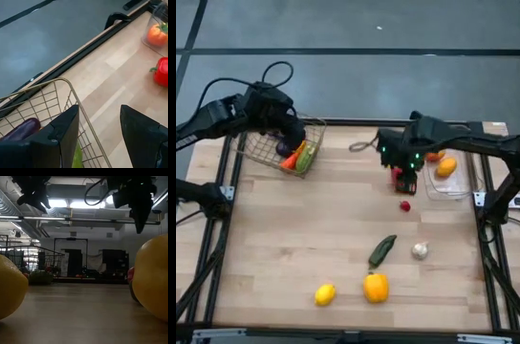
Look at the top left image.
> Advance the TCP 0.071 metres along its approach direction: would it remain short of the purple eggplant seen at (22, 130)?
Yes.
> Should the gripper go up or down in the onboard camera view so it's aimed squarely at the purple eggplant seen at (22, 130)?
down
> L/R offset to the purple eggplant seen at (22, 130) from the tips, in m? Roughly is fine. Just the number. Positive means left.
+0.15
